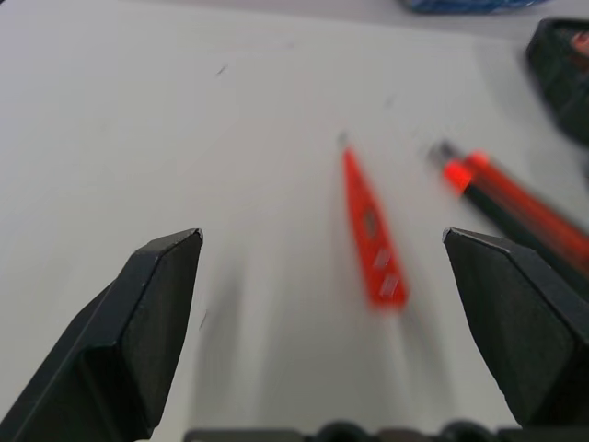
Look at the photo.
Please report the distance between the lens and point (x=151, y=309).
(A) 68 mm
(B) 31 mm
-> (A)
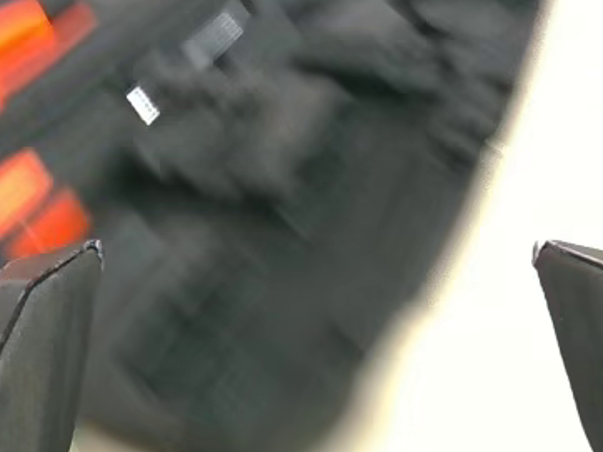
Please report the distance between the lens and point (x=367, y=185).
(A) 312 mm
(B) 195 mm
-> (B)
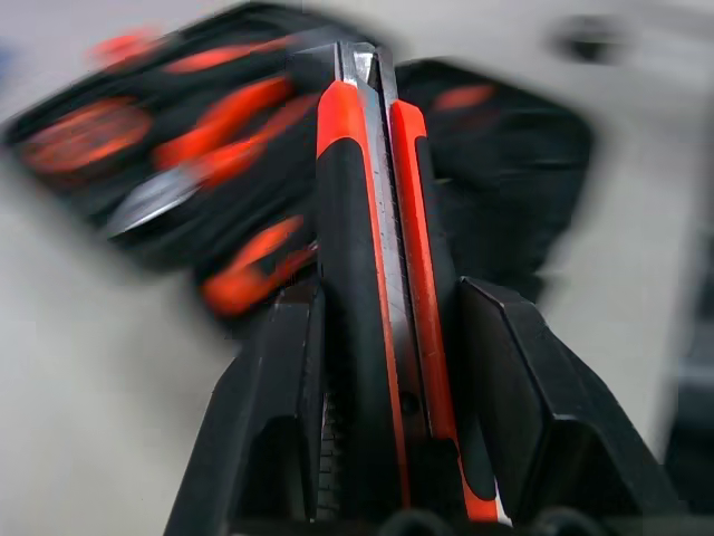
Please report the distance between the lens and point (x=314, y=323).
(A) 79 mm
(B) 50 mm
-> (A)
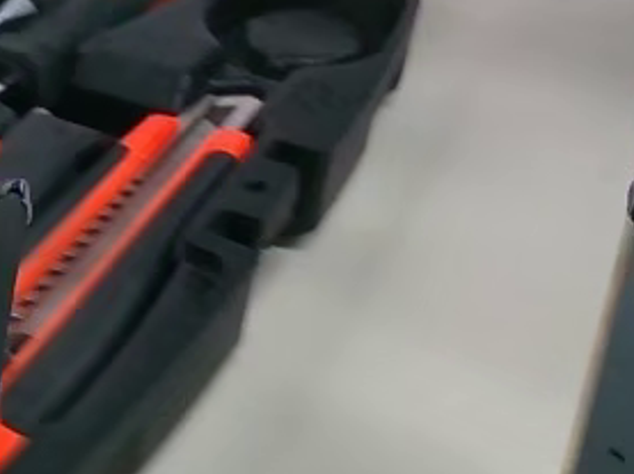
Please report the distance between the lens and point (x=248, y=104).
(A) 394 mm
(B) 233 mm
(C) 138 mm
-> (B)
